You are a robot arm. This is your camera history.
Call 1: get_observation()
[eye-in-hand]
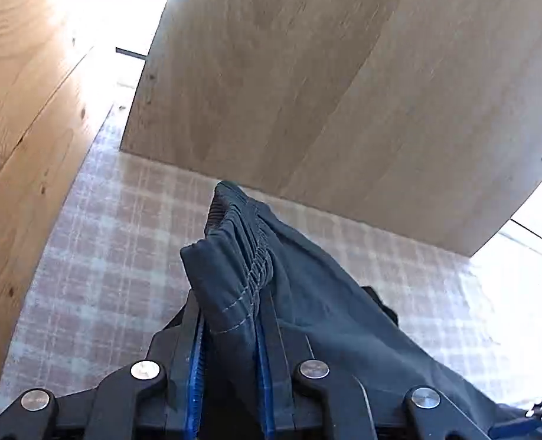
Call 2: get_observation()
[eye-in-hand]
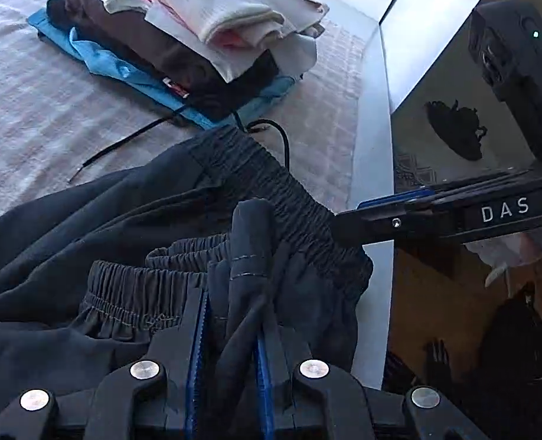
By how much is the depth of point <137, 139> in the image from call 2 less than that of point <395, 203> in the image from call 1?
12.2 cm
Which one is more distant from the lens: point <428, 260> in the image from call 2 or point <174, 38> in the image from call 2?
Point <428, 260> in the image from call 2
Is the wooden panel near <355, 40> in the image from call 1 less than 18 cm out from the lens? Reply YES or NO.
NO
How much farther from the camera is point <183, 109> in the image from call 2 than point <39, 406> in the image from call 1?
29.3 cm
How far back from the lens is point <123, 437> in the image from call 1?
Approximately 5.4 cm
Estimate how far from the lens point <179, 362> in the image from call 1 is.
Approximately 7.8 cm
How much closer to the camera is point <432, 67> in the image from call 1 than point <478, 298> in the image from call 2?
90.3 cm
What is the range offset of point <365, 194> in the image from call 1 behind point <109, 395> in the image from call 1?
Approximately 35.7 cm
